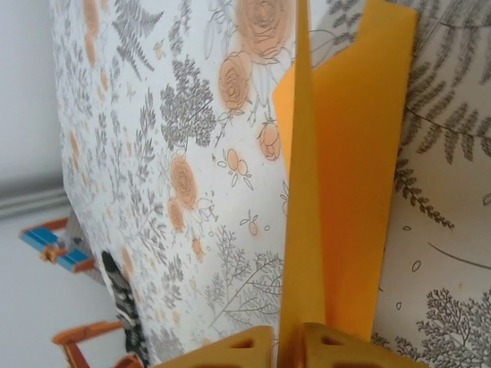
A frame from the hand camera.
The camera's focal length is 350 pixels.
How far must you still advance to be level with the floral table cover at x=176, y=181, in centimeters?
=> 19.2
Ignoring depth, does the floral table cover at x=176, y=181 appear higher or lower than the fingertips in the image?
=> higher
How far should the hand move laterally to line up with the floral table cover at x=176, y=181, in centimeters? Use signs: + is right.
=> -8.7
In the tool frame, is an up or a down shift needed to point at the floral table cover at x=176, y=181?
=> down
